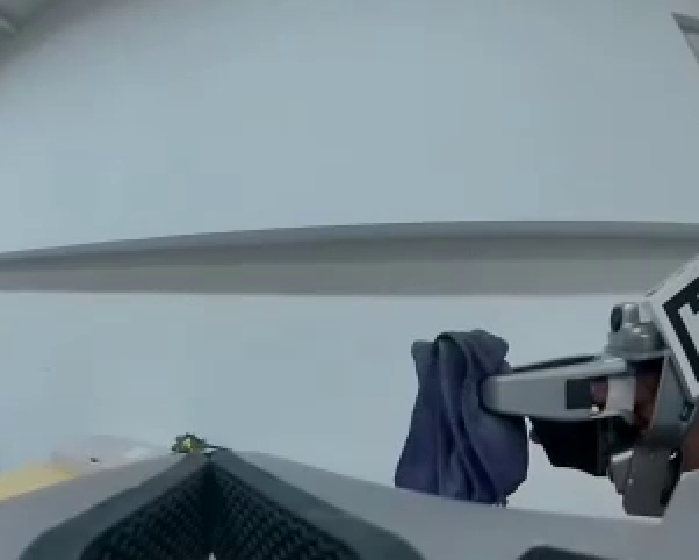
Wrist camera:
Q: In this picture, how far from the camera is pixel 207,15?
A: Approximately 43 inches
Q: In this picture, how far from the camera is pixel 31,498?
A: Approximately 2 inches
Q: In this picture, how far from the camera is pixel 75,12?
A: Approximately 47 inches
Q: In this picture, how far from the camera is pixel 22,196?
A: Approximately 39 inches
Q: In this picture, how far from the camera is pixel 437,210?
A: Approximately 35 inches
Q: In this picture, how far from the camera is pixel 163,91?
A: Approximately 40 inches
